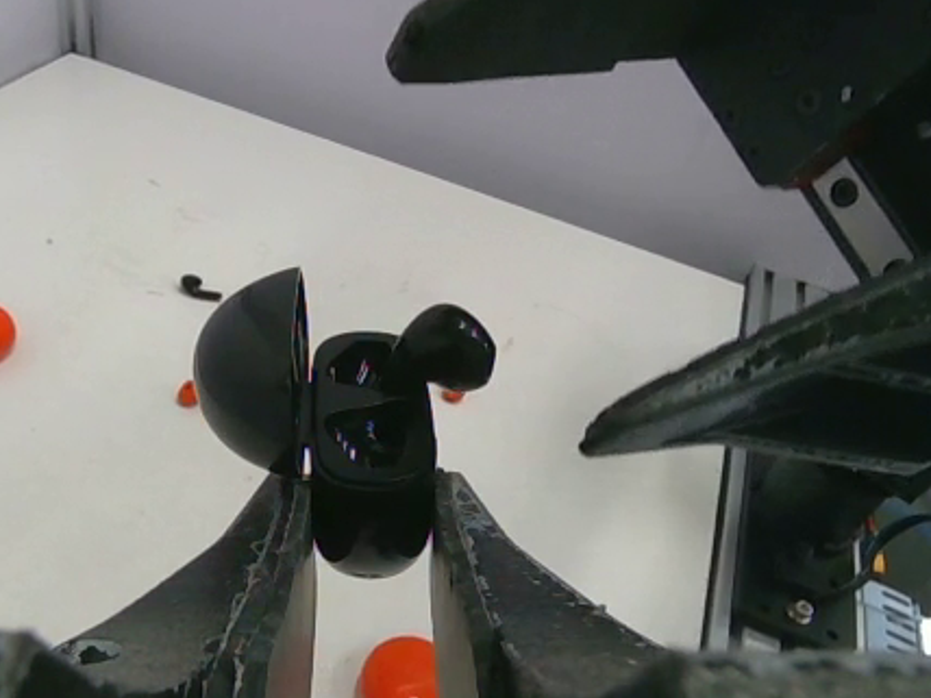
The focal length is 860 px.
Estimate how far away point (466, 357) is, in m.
0.14
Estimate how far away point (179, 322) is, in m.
0.60
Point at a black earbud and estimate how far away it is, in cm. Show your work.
Position in the image: (444, 349)
Edges: (394, 347), (494, 347)
Apparent size = 494 - 394 = 100 px
Actual size ≈ 1.7 cm
Depth = focal length * actual size / apparent size = 860 * 1.7 / 100 = 14.6 cm
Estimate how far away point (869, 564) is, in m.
0.52
